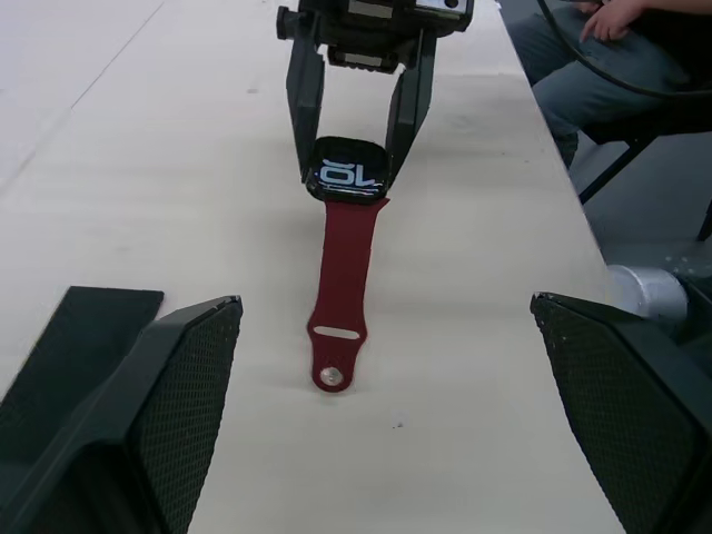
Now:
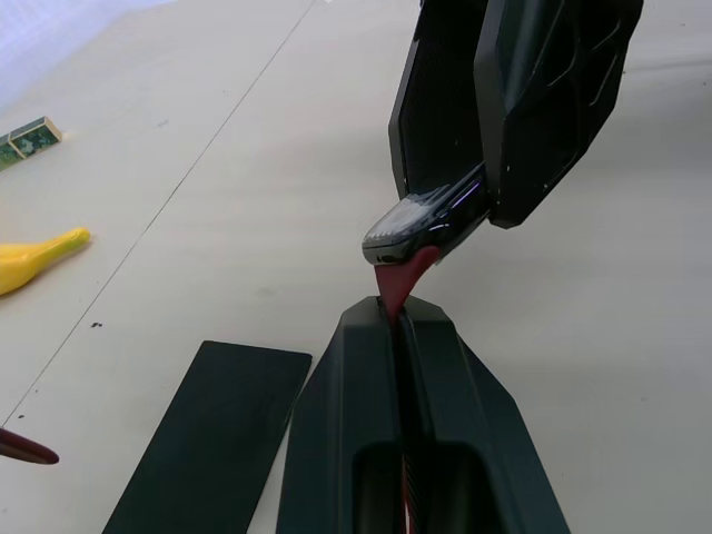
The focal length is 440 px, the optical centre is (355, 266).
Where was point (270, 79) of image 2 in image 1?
[120, 57]
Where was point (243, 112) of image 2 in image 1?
[91, 86]
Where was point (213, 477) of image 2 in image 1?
[84, 390]
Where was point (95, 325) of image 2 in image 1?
out of view
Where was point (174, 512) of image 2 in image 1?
[50, 418]
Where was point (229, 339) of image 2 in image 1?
[92, 289]
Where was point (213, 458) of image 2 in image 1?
[83, 377]
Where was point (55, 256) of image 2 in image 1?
out of view
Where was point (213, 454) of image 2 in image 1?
[83, 374]
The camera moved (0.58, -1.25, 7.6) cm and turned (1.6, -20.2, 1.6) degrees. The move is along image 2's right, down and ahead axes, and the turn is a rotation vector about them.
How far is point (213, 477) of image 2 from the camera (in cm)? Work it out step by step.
Match in image 1: (84, 390)
Lens distortion: small
With the camera's turn undone = (84, 390) rotated by (-1.6, 20.2, -1.6) degrees = (268, 391)
Disparity in y = 391 - 477 = -86 px
Pixels from centre = 391 - 266 = 125 px
Depth = (focal length × move down - pixels from centre × move ahead) / disparity = (440 × (-1.25) - 125 × 7.6) / (-86) = (-550 - 950) / (-86) = -1500 / (-86) = 17.4 cm
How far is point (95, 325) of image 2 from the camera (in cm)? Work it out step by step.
Match in image 1: out of view, so can't triangulate
Estimated depth ≈ 25.6 cm
